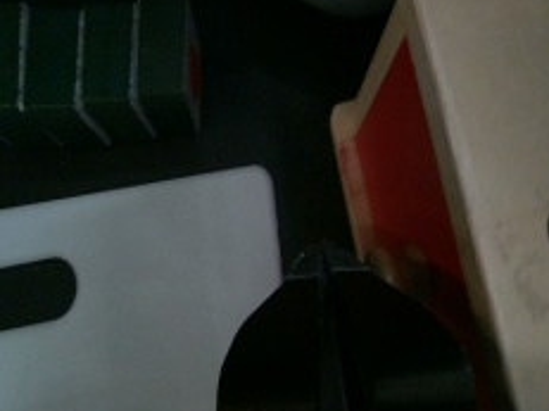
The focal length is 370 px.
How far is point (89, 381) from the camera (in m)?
0.166
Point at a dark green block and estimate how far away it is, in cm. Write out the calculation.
Location: (167, 96)
Endpoints: (139, 66), (191, 66)
Size in pixels = 191 - 139 = 52 px
Physical size ≈ 2.2 cm
Distance from the camera = focal length · physical size / size in pixels = 370 · 2.2 / 52 = 15.7 cm
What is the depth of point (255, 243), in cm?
18.6
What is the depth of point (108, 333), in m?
0.171
